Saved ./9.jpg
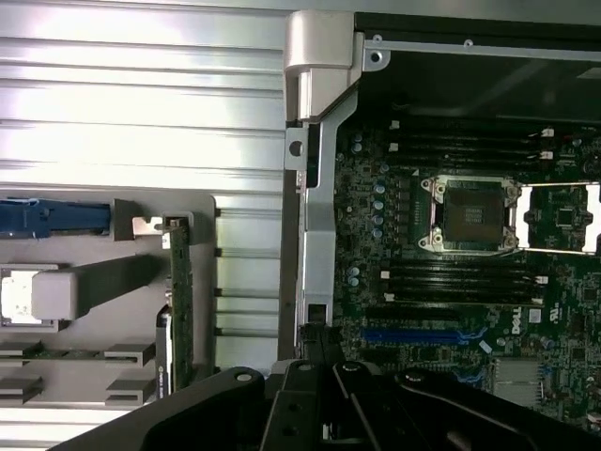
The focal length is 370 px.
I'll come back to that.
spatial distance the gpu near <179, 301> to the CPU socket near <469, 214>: 27.3 cm.
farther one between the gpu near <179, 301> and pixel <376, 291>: Pixel <376, 291>.
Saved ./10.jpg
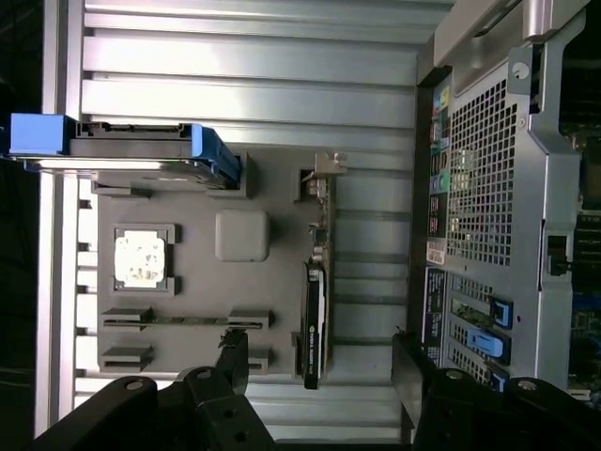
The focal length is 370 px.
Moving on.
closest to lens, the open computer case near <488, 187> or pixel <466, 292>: The open computer case near <488, 187>.
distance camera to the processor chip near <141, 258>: 32.4 cm.
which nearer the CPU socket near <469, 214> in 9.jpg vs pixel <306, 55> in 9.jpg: Pixel <306, 55> in 9.jpg.
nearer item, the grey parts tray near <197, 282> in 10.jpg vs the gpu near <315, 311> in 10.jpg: The gpu.
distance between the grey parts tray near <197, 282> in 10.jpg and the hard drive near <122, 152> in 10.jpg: 17.6 cm.
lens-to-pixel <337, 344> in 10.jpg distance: 35.2 cm.
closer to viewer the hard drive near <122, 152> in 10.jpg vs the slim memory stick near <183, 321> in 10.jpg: The hard drive.
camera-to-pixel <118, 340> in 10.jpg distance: 34.0 cm.
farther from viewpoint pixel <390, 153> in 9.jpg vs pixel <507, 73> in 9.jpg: Pixel <390, 153> in 9.jpg.
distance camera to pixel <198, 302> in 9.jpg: 36.4 cm.
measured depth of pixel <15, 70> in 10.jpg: 117.8 cm.
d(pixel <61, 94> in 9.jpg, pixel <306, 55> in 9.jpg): 29.2 cm.
